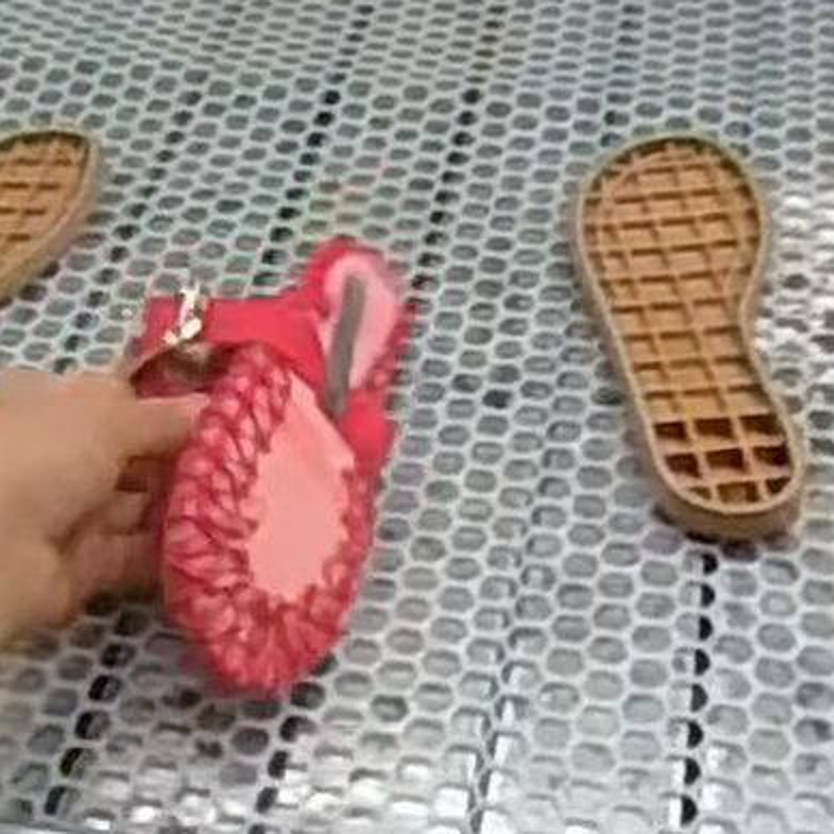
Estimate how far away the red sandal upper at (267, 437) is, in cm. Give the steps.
Edges: (229, 297), (282, 691)
Actual span ≈ 14.0 cm
Span in the image = √((282 - 229)² + (691 - 297)²) = 398 px
Focal length ≈ 1670 px
Distance = focal length × actual span / span in the image = 1670 × 14.0 / 398 = 58.7 cm
